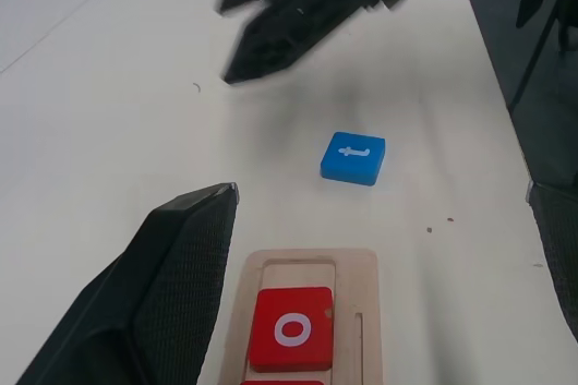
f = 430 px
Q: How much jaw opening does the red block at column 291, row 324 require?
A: Something like 31 millimeters.
